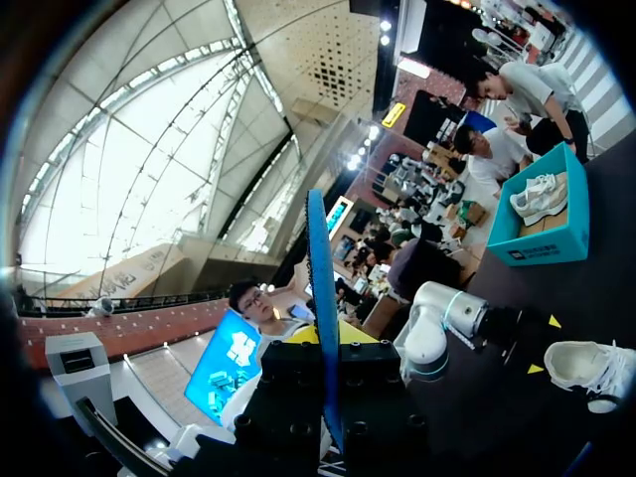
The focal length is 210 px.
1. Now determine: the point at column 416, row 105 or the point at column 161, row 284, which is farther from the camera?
the point at column 416, row 105
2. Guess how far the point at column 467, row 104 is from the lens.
approx. 4.41 metres
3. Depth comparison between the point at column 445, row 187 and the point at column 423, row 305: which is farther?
the point at column 445, row 187
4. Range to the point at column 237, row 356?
approx. 1.21 metres
